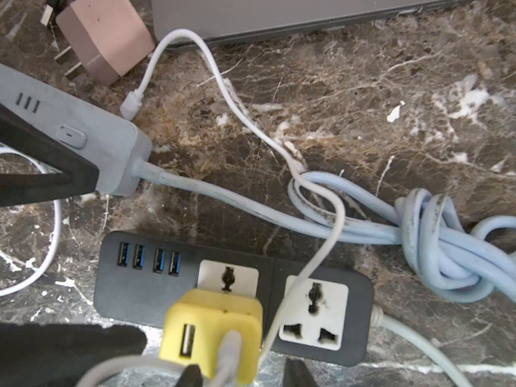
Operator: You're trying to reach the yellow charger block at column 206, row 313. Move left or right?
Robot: left
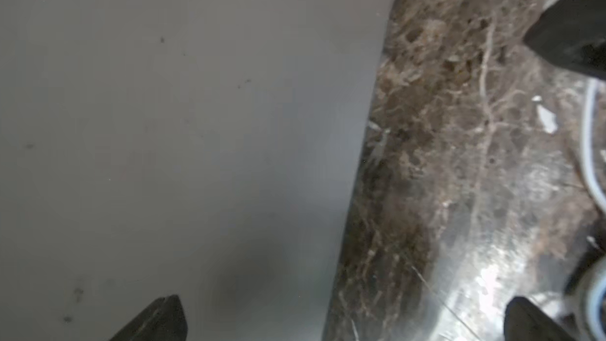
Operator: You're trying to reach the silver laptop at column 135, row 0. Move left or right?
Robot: left
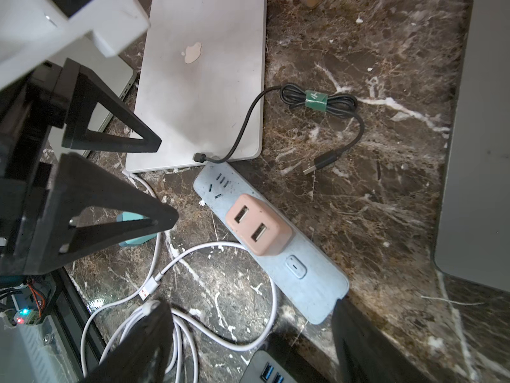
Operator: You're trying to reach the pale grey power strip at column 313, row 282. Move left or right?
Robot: right
